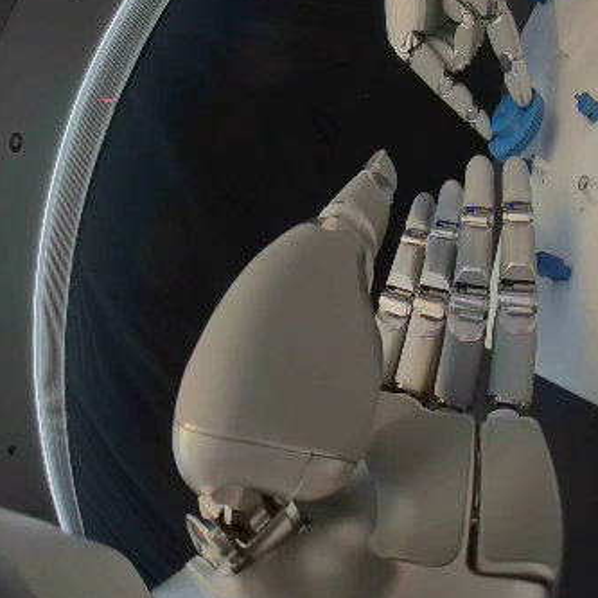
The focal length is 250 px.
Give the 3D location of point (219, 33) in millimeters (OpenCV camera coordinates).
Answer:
(-347, -775, 678)

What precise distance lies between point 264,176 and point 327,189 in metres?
0.173

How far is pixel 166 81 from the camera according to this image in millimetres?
774

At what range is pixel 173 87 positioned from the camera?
2.477 feet

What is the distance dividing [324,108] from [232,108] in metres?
0.303

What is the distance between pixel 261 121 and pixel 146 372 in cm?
77.7

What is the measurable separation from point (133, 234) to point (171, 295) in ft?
0.938

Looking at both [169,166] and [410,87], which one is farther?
[169,166]

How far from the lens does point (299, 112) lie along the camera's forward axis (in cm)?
57.5

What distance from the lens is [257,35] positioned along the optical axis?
622 mm

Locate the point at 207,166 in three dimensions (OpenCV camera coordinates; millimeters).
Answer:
(-294, -313, 684)

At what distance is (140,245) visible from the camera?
79.4 cm

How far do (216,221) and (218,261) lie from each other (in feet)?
0.299

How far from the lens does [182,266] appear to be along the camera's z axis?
72.5 centimetres

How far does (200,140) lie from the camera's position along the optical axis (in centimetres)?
69.5

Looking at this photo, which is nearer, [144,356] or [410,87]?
[410,87]

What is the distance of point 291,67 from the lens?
0.578 m

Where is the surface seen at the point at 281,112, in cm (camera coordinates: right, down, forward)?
(-6.4, -40.8, 59.4)

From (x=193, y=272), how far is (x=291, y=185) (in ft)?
1.190

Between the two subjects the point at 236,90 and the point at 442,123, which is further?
the point at 236,90

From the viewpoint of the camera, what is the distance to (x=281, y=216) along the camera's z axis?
24.64 inches
